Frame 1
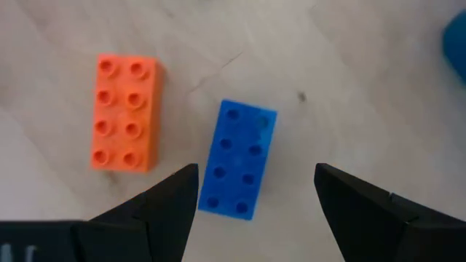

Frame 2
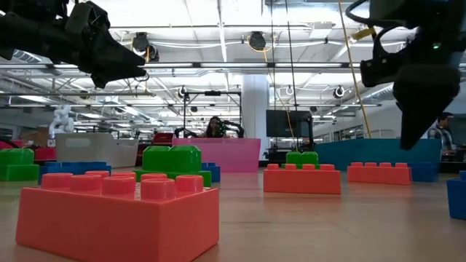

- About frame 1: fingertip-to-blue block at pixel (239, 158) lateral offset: 0.008 metres left.
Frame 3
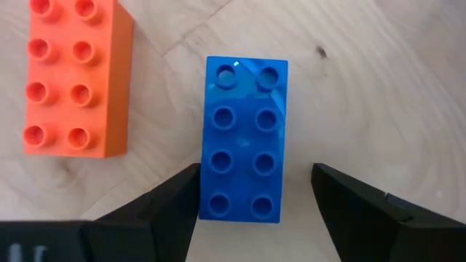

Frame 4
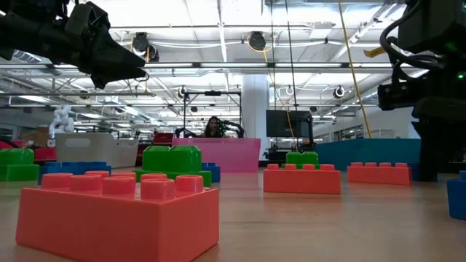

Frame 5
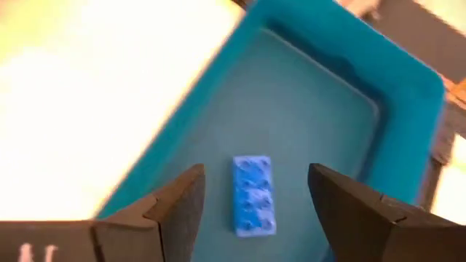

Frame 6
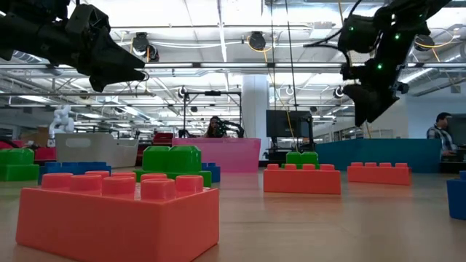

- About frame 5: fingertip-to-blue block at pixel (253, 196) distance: 0.083 metres.
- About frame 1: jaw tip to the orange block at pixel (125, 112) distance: 0.073 metres.
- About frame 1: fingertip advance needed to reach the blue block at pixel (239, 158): 0.014 metres.
